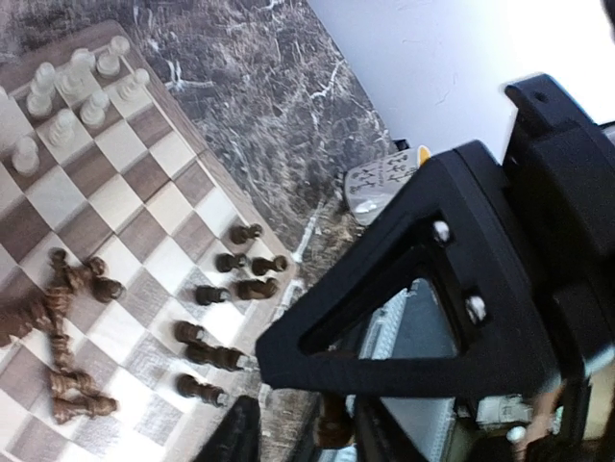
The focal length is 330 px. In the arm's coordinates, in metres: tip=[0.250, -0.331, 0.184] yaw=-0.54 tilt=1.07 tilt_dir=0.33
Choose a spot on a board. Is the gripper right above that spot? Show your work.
Board: at (137, 194)
Going straight down, the gripper lands at: (307, 407)
Error right in the image ≈ -0.010 m
Error up in the image ≈ 0.113 m
Image right, in the arm's axes = (cos(yaw), sin(yaw)) = (cos(-0.54), sin(-0.54)) = (0.858, -0.514)
Image up, in the arm's axes = (-sin(yaw), cos(yaw)) = (0.514, 0.858)
Move = error right · image right + error up · image up = -0.010 · (0.858, -0.514) + 0.113 · (0.514, 0.858) = (0.050, 0.102) m
New position = tip + move = (0.250, -0.331) + (0.050, 0.102) = (0.300, -0.229) m
Distance to move = √(0.050² + 0.102²) = 0.114 m
Lined up (within 0.02 m)? 0.114 ≥ 0.02, so no
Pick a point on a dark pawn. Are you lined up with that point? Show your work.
Dark pawn: at (242, 235)
Going straight down, the gripper lands at: (307, 407)
Error right in the image ≈ 0.078 m (as if seen from straight overhead; perspective puts the point's pixel left of the landing spot)
Error up in the image ≈ 0.103 m
Image right, in the arm's axes = (cos(yaw), sin(yaw)) = (cos(-0.54), sin(-0.54)) = (0.858, -0.514)
Image up, in the arm's axes = (-sin(yaw), cos(yaw)) = (0.514, 0.858)
Move = error right · image right + error up · image up = 0.078 · (0.858, -0.514) + 0.103 · (0.514, 0.858) = (0.120, 0.048) m
New position = tip + move = (0.250, -0.331) + (0.120, 0.048) = (0.370, -0.283) m
Distance to move = √(0.120² + 0.048²) = 0.129 m
Lined up (within 0.02 m)? 0.129 ≥ 0.02, so no
